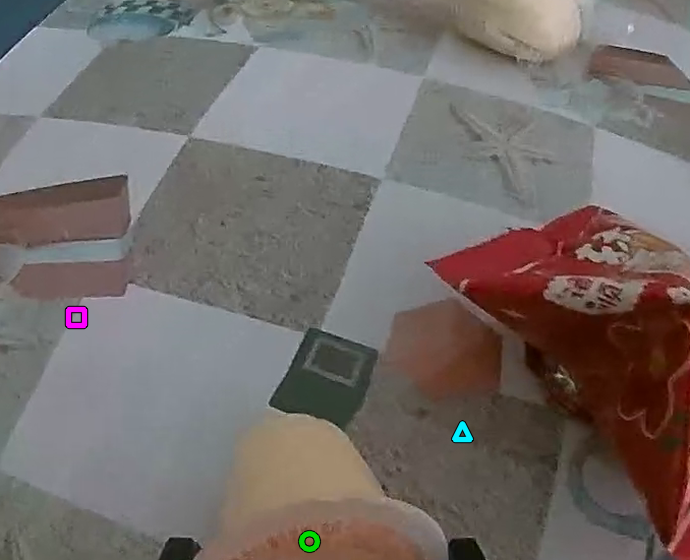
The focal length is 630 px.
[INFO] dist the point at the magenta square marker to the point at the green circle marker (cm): 10.1
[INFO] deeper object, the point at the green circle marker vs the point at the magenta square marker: point at the magenta square marker
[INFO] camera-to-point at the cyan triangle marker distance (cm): 14.7
